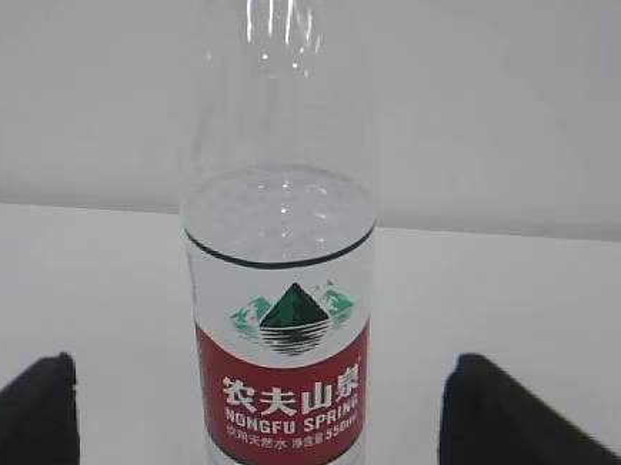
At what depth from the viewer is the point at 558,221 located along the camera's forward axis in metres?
0.466

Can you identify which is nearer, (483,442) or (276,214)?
(483,442)

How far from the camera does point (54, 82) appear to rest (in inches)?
17.70

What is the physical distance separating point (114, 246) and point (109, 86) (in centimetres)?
10.4

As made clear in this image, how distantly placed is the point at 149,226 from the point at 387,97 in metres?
0.176

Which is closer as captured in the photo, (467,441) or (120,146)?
(467,441)

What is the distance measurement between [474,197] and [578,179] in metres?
0.062

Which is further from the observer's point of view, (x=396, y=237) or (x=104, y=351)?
(x=396, y=237)

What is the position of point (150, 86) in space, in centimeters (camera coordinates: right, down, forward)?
(-10.3, -9.4, 44.4)

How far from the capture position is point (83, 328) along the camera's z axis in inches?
14.70

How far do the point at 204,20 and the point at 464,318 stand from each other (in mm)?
229

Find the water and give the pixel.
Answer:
(280,211)

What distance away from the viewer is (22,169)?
490mm

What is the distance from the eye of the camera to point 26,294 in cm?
40.0

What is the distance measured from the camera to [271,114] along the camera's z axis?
194 mm

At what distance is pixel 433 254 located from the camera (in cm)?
43.6

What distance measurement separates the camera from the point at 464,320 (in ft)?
1.250

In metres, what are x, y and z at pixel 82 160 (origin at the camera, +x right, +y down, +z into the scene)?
(-0.159, -0.050, 0.480)
